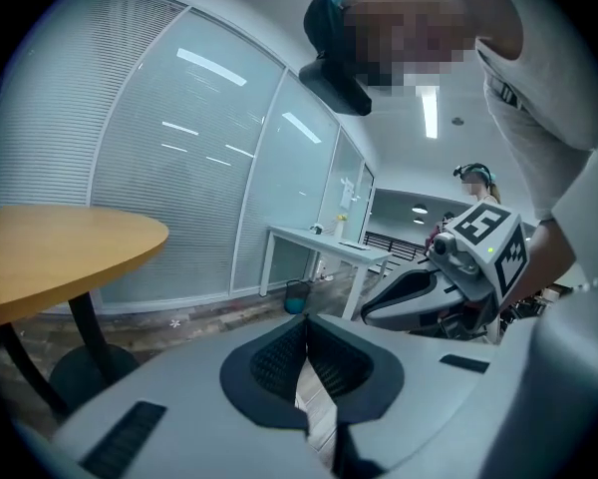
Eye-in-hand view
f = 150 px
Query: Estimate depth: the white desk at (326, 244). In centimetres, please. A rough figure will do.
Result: 103 centimetres
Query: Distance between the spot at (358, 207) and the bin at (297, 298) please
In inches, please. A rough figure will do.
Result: 95 inches
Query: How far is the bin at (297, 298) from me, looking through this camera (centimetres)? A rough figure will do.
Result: 136 centimetres
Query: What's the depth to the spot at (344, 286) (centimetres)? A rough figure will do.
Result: 220 centimetres
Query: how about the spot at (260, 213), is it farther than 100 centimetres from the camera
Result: yes
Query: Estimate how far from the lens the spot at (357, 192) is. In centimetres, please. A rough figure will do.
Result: 274 centimetres
